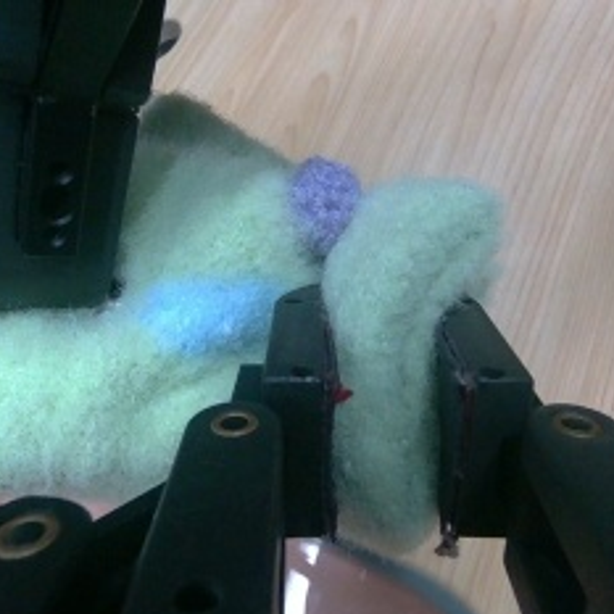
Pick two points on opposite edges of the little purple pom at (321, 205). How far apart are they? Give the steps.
Real size ~ 1.1 cm
Edge pixels: (290, 190), (349, 220)
Apparent size = sqrt((349 - 290)**2 + (220 - 190)**2) = 66 px
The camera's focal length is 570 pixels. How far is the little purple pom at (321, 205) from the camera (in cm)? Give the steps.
Distance from the camera = focal length * real size / apparent size = 570 * 1.1 / 66 = 9.5 cm
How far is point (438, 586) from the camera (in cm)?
21.1
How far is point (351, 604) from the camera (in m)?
0.217
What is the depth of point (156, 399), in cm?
8.7
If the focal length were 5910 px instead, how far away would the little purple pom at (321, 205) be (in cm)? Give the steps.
Distance from the camera = focal length * real size / apparent size = 5910 * 1.1 / 66 = 98.5 cm
